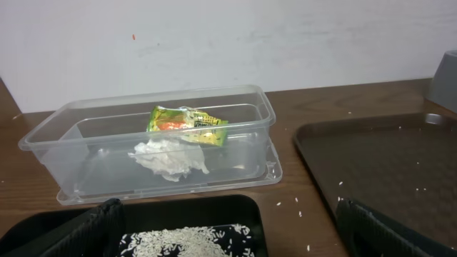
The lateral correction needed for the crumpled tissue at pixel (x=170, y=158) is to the left.
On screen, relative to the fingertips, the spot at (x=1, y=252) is lower.
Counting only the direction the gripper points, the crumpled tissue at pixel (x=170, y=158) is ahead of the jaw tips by 18.0 cm.
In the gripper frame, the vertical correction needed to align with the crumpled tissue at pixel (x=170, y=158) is 9.4 cm down.
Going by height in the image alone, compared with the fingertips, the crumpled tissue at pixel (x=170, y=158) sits higher.
